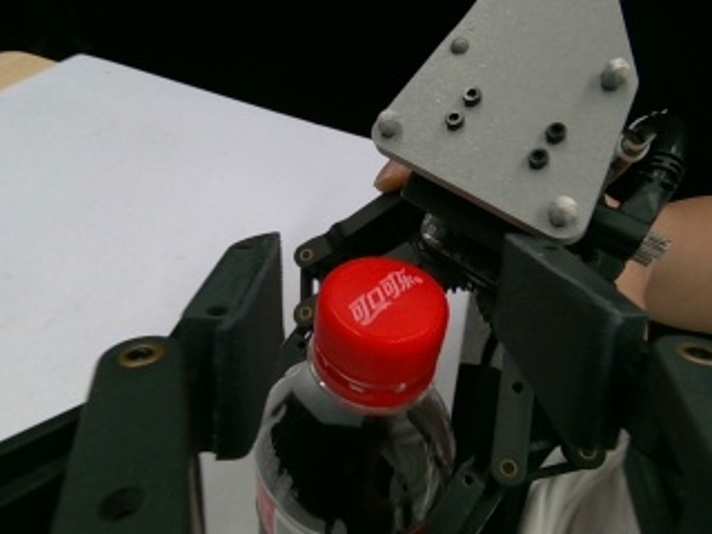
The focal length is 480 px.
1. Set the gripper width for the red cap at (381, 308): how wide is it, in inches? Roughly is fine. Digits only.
1
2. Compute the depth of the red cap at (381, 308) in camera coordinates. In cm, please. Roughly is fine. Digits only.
11
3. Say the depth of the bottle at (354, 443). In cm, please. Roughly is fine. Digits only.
12
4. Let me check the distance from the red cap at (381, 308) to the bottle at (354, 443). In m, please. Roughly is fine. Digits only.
0.04
